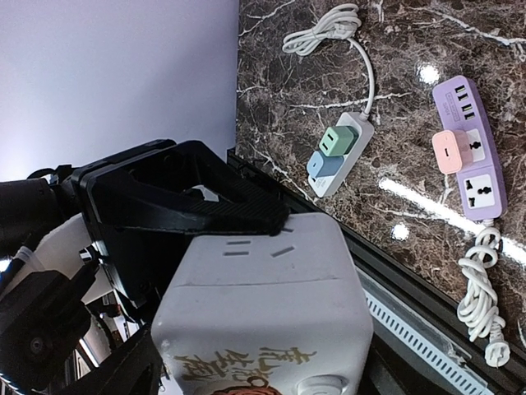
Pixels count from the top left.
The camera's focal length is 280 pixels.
With pixel x increasing to the right, is the image centre's x minus the pink charger's x-coordinate negative or positive? -> Negative.
After mirroring the image top-to-bottom, is the purple power strip on the left or right side? -> Right.
Suppose a robot must pull the pink charger, not push it, so it lines up with the image centre. Which side of the pink charger should the gripper hold, left or right? -> Left.
If the robot turned its wrist camera as little as possible so that the purple power strip ended up dead centre, would it turn left or right? -> Right.
